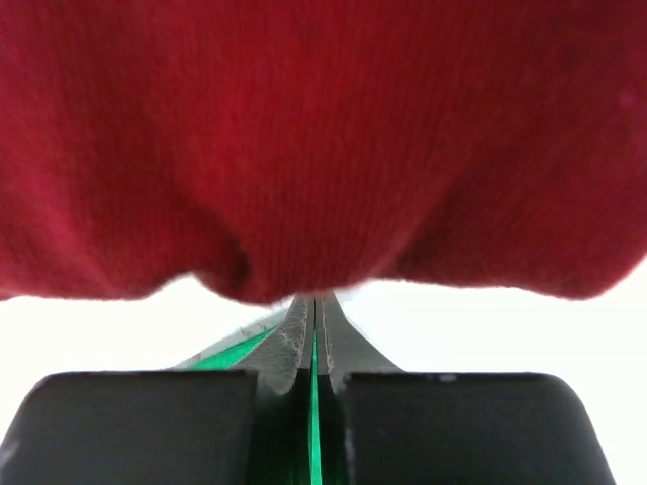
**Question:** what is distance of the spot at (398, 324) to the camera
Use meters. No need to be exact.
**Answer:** I'd estimate 0.15 m.

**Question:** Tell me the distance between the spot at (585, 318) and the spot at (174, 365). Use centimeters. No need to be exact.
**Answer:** It's about 17 cm.

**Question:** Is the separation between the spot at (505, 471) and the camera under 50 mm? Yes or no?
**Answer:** yes

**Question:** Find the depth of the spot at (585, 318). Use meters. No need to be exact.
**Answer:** Around 0.14 m.

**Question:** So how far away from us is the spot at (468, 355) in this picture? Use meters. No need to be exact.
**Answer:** The camera is 0.15 m from the spot at (468, 355).

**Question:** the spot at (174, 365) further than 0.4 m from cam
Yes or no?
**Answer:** no

